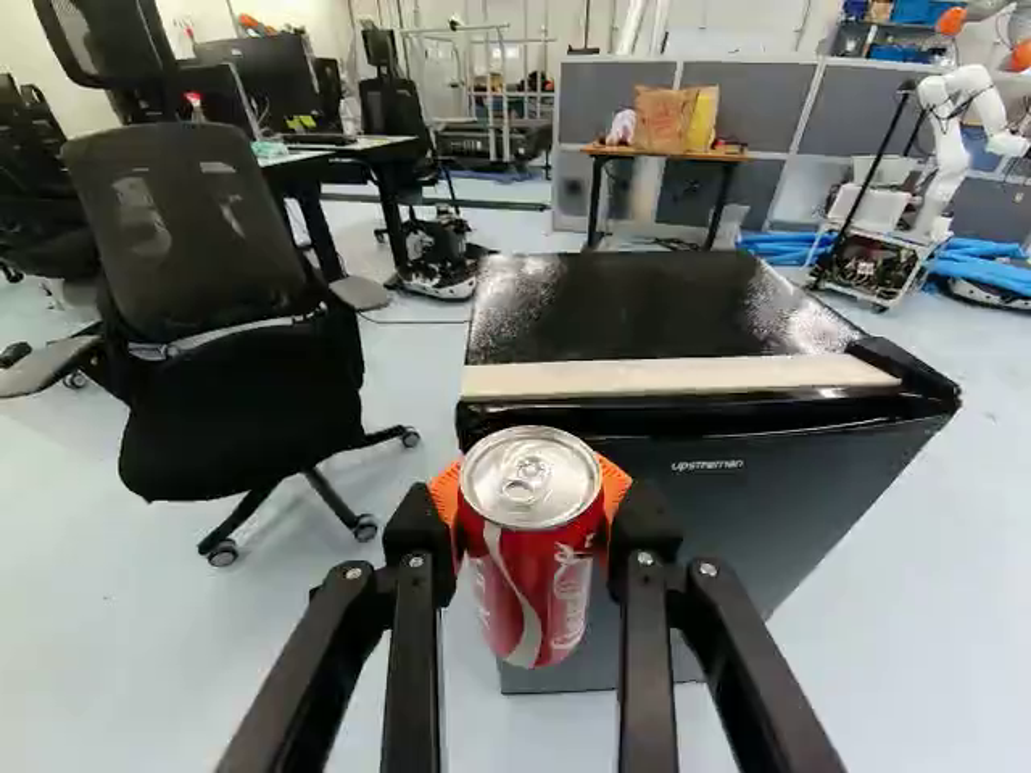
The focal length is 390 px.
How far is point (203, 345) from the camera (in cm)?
99.2
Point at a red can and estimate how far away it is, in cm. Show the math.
Pixel: (532, 511)
Opposite edges: (467, 547), (590, 547)
Size in pixels = 590 - 467 = 123 px
True size ≈ 4.2 cm
Depth = focal length × true size / size in pixels = 390 × 4.2 / 123 = 13.3 cm
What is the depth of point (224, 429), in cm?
78.4
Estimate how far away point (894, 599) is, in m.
1.00
